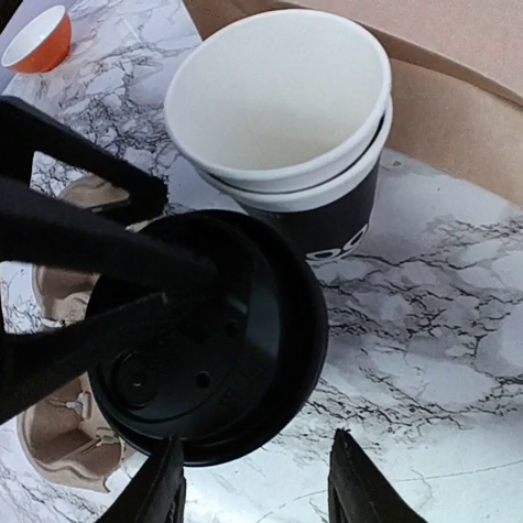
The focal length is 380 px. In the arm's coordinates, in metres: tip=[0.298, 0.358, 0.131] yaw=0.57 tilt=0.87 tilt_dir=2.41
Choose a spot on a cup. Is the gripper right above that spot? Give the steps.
Cup: at (325, 219)
Spot straight below the gripper: (317, 425)
Gap right in the image ≈ 0.019 m
Gap up in the image ≈ 0.089 m
Image right, in the arm's axes = (cos(yaw), sin(yaw)) = (cos(0.57), sin(0.57)) = (0.842, 0.540)
Image up, in the arm's axes = (-sin(yaw), cos(yaw)) = (-0.540, 0.842)
Move = gap right · image right + gap up · image up = 0.019 · (0.842, 0.540) + 0.089 · (-0.540, 0.842) = (-0.032, 0.085) m
New position = tip + move = (0.298, 0.358) + (-0.032, 0.085) = (0.266, 0.443) m
Length of the move = √((-0.032)² + 0.085²) = 0.091 m
Lined up (within 0.02 m)? 0.091 ≥ 0.02, so no
